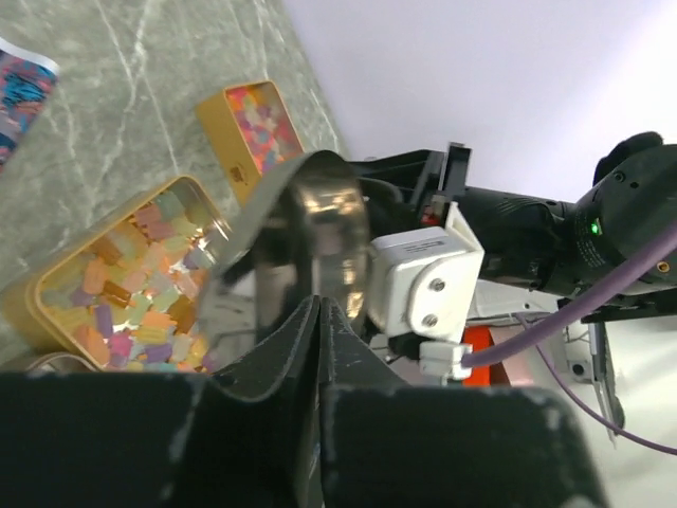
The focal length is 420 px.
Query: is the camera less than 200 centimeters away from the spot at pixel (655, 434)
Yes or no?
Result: yes
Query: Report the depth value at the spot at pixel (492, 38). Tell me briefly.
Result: 67.8 centimeters.
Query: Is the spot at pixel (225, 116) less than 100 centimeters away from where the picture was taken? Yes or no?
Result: yes
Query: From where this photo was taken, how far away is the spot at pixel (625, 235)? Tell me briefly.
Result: Approximately 18.3 centimeters.
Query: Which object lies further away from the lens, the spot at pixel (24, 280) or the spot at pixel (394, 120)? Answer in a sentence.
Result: The more distant is the spot at pixel (394, 120).
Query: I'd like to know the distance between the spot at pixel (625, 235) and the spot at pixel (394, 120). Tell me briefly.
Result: 67.5 centimeters or so.
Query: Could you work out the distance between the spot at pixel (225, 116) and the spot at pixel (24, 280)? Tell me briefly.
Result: Close to 27.0 centimeters.
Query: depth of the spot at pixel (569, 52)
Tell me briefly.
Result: Approximately 65.5 centimeters.
